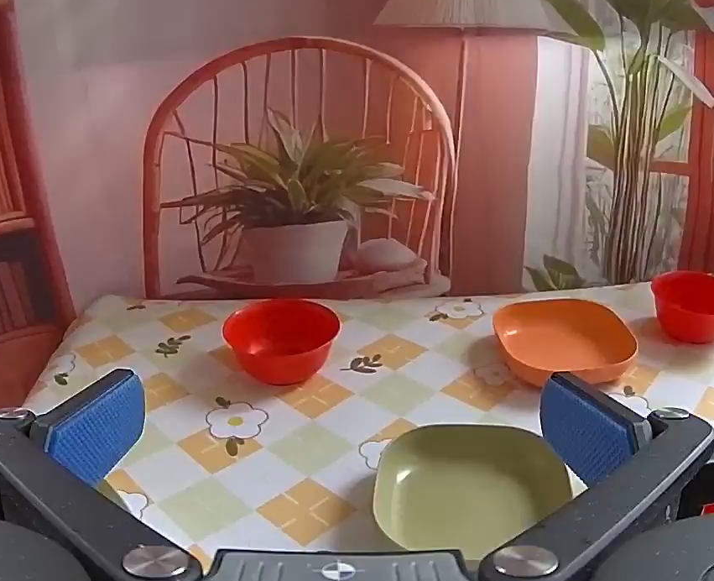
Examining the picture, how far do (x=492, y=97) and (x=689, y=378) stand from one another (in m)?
0.441

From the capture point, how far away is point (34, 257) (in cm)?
77.2

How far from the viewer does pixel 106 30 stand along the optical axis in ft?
2.121

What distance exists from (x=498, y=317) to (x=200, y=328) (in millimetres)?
345

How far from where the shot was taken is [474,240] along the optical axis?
2.965 ft

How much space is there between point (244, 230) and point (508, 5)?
1.518 ft

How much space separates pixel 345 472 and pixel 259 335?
8.35 inches

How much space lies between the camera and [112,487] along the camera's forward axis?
484 millimetres

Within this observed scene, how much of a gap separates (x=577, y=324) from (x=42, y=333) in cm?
71.7

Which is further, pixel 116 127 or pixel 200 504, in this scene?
pixel 116 127

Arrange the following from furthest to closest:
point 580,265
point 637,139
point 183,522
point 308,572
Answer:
point 580,265 → point 637,139 → point 183,522 → point 308,572

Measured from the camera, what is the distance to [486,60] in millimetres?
770

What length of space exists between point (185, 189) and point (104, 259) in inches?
6.00

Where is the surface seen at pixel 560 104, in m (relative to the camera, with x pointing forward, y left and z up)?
(0.824, -0.287, 0.256)

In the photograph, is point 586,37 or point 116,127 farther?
point 586,37

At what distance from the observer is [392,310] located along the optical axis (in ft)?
2.523

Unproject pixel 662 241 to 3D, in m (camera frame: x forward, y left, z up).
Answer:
(0.938, -0.498, 0.070)

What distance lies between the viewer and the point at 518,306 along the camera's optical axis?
69.8cm

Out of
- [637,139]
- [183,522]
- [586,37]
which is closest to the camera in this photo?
[183,522]

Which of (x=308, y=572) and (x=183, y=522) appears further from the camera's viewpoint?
(x=183, y=522)

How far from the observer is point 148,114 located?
0.712 meters

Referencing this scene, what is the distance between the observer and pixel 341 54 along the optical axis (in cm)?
72.7

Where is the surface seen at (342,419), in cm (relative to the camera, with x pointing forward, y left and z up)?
(57.7, 1.3, -12.0)
